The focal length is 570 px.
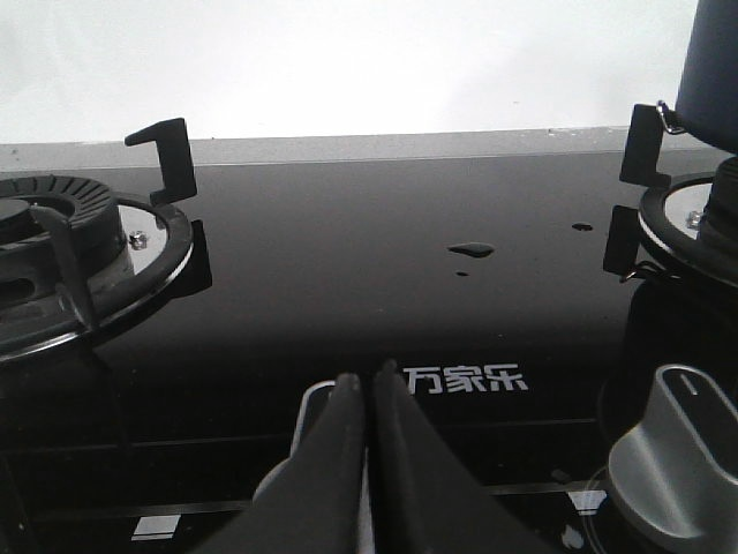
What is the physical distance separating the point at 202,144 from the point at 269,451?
0.385m

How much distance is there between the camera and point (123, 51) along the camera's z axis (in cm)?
49.8

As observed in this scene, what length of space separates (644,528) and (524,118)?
1.437ft

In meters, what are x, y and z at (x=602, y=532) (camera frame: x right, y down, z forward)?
(0.067, 0.081, 0.166)

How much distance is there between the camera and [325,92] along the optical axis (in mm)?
522

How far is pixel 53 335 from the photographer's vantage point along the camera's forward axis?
0.248 metres

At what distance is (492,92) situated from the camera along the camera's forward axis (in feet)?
1.729

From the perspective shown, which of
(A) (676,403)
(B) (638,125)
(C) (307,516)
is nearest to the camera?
(C) (307,516)

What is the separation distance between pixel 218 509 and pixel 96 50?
45.3 centimetres

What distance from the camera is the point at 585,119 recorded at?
0.540 meters

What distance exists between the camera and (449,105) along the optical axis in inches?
20.91

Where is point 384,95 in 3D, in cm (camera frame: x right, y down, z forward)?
(1.4, -14.7, 52.5)

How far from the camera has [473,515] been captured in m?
0.059

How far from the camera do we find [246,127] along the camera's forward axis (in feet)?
1.754

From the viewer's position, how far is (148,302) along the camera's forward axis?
0.279 m

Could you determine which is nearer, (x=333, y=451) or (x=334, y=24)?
(x=333, y=451)

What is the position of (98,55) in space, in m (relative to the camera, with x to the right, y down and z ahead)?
(-0.236, -0.172, 0.500)

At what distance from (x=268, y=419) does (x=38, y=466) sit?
0.076 metres

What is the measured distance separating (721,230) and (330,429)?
300 millimetres

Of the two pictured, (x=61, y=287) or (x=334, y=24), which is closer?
(x=61, y=287)

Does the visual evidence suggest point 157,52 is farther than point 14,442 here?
Yes

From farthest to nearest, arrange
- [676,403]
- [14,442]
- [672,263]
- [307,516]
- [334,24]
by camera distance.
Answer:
[334,24]
[672,263]
[14,442]
[676,403]
[307,516]

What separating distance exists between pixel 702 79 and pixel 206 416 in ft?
0.914
